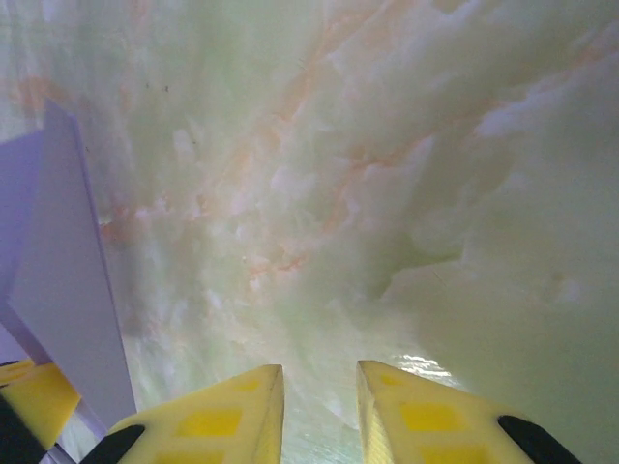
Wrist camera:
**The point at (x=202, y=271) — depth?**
Around 166 millimetres

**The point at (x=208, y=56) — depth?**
Around 134 millimetres

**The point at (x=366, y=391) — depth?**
Around 78 millimetres

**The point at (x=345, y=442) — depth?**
Around 126 millimetres

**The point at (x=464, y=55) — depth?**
Around 78 millimetres

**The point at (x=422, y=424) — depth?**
Around 65 millimetres

